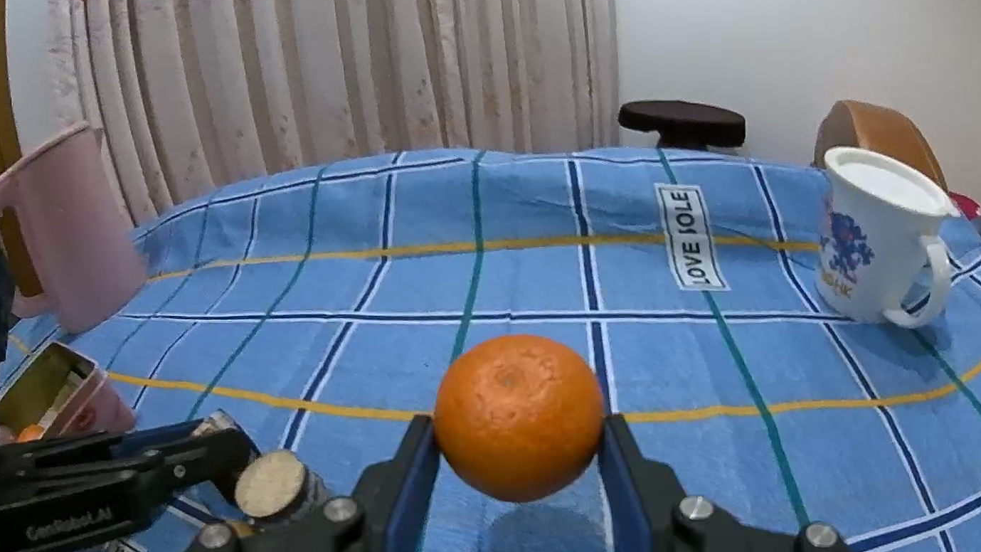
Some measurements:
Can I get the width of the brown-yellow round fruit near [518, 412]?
42 mm
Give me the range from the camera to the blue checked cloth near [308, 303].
295 mm
